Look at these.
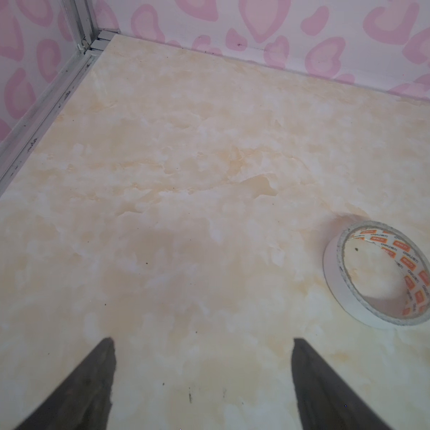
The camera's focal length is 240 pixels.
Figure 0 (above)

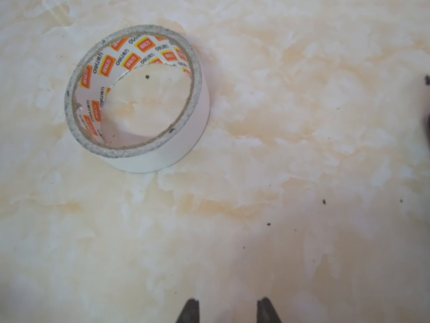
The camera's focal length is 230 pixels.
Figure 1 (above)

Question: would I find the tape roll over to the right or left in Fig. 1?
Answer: left

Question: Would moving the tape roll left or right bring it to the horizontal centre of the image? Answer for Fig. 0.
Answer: left

